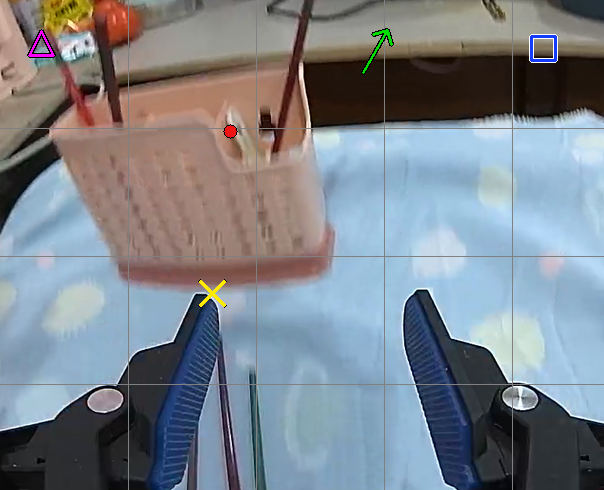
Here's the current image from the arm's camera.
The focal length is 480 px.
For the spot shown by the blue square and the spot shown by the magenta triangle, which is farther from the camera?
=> The spot shown by the magenta triangle is farther.
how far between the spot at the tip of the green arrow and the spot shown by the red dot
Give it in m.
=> I'd say 0.408 m.
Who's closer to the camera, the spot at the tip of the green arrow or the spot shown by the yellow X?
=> Should be the spot shown by the yellow X.
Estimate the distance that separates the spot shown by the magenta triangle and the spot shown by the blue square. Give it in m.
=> approx 0.944 m
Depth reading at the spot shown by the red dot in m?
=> Looks like 0.343 m.
